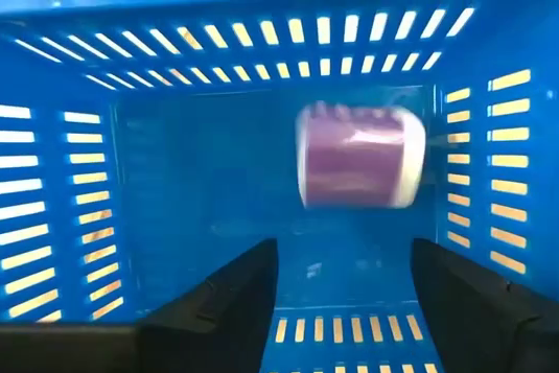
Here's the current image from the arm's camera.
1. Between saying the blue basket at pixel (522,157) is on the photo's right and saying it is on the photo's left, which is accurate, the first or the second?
the first
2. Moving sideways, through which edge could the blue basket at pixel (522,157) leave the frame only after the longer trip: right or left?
left
